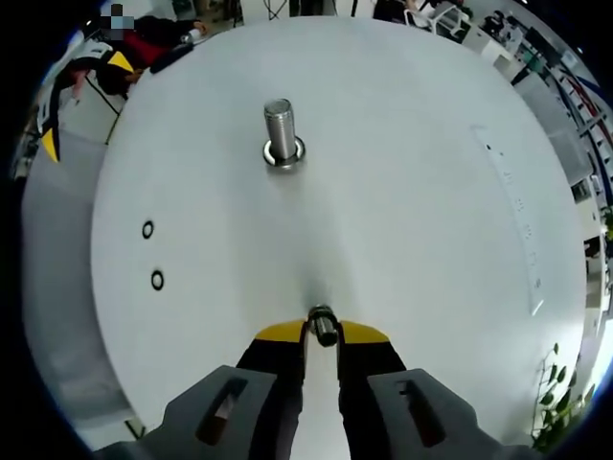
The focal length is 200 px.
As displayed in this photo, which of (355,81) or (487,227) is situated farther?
(355,81)

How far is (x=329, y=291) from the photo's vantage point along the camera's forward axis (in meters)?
0.15

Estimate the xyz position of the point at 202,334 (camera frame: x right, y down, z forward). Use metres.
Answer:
(-0.093, 0.084, 0.137)

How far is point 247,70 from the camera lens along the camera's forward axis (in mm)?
209

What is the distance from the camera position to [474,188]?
0.578 feet

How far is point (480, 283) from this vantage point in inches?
6.00

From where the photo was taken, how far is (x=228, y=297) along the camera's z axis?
0.14 metres

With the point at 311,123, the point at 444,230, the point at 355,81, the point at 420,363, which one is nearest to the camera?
the point at 420,363

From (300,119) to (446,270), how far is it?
0.20 metres

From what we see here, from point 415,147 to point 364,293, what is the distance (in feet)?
0.52

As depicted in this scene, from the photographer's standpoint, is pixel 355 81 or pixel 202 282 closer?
pixel 202 282

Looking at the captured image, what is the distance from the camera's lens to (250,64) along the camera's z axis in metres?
0.21

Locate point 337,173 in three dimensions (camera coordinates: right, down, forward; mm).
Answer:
(21, -53, 171)

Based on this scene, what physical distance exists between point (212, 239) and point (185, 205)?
4.7cm

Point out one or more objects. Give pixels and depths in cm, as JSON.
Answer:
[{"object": "small bolt", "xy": [322, 321], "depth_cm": 11.3}]

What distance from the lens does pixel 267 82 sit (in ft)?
0.66

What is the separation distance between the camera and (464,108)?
0.21 m

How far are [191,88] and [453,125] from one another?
378mm
